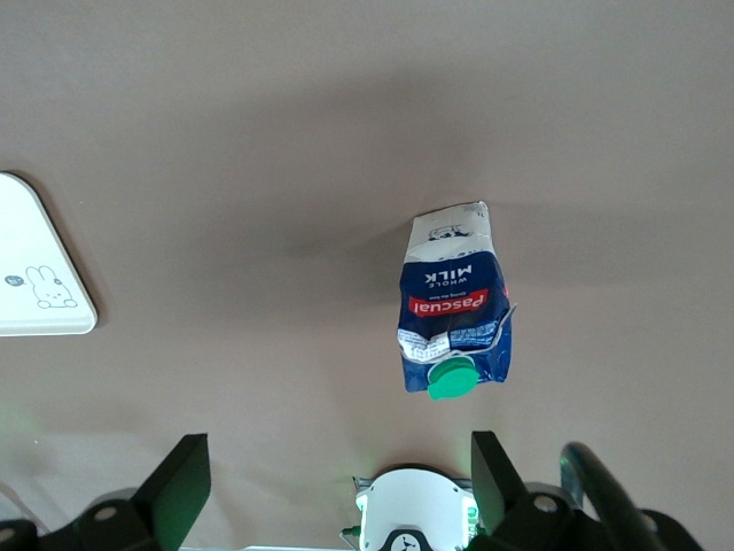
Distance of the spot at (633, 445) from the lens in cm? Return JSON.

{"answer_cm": 57.0}

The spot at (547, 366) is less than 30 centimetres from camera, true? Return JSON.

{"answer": false}

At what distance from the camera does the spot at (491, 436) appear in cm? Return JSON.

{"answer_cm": 14.1}

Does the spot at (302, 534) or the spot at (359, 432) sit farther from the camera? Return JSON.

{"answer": "spot at (302, 534)"}

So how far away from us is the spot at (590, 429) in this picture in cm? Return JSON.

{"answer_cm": 56.7}

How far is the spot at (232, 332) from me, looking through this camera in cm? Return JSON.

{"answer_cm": 56.9}

